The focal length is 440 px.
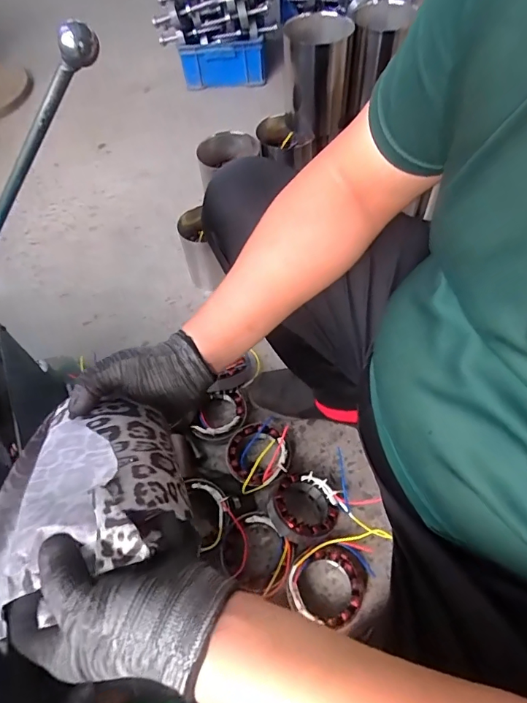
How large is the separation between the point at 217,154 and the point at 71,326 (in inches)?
19.88

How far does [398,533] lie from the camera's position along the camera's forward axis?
438 mm

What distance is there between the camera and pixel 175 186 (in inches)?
60.50

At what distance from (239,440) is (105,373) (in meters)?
0.46

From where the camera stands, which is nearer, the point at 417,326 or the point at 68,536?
the point at 68,536

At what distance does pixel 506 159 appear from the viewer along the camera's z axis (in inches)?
9.99

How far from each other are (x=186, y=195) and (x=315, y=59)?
669 millimetres

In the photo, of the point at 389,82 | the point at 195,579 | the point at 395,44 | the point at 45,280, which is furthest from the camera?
the point at 45,280

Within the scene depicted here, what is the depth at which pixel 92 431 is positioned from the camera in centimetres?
38.1

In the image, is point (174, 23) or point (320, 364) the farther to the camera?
point (174, 23)

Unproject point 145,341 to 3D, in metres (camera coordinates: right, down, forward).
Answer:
(-0.267, -0.022, 1.008)

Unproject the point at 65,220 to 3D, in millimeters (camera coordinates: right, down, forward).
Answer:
(-561, -371, 1260)

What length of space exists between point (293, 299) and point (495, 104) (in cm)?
25.0

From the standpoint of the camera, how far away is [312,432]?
0.86m

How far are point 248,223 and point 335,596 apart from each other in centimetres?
58.9

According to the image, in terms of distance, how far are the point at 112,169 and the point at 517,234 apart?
55.38 inches

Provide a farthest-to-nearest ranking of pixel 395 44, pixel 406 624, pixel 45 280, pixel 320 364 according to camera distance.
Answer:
pixel 45 280, pixel 395 44, pixel 320 364, pixel 406 624

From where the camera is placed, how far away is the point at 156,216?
48.90 inches

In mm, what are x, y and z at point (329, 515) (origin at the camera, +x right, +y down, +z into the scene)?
(111, 275, 745)

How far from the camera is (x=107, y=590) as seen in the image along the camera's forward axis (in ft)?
0.88

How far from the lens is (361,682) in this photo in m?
0.24

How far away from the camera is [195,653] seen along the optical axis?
0.842 feet
